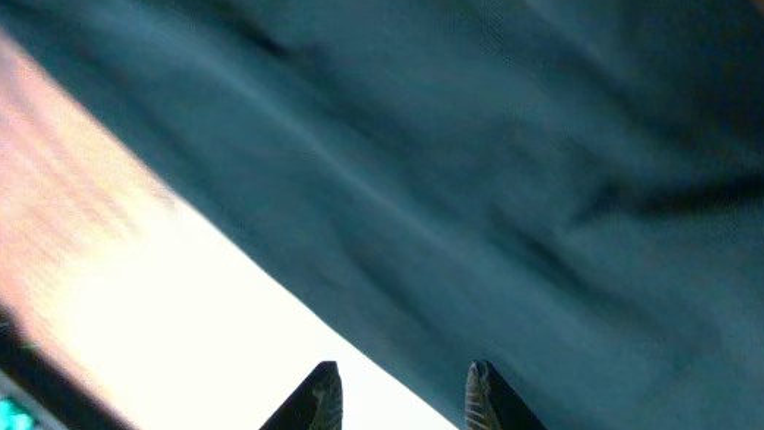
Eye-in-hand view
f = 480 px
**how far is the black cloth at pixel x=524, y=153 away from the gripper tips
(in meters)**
approx. 0.103m

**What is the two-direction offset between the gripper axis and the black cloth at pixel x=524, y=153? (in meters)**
0.042m to the right; 0.024m up

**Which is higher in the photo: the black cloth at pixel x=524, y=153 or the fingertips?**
the black cloth at pixel x=524, y=153

